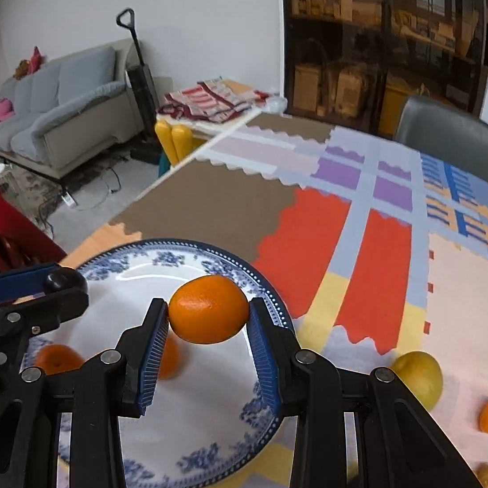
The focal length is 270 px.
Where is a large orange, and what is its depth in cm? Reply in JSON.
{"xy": [208, 314], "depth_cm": 10.8}
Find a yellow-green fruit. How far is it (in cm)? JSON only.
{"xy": [418, 379], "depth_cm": 11.1}
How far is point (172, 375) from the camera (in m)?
0.174
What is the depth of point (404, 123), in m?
0.424
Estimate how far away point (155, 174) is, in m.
1.767
